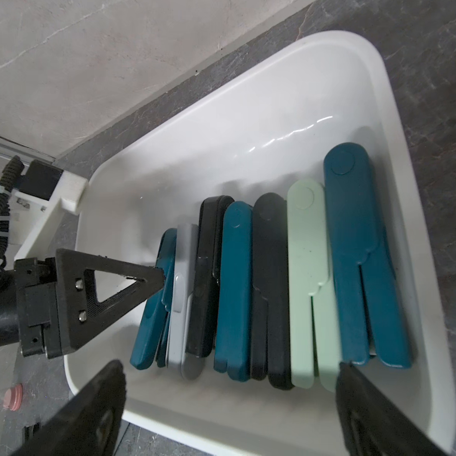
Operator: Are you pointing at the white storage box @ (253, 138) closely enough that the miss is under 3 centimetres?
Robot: no
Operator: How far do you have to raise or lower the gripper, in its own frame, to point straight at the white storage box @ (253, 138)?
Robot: 4.7 centimetres up
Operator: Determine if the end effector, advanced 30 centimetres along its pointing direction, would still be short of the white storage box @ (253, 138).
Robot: no
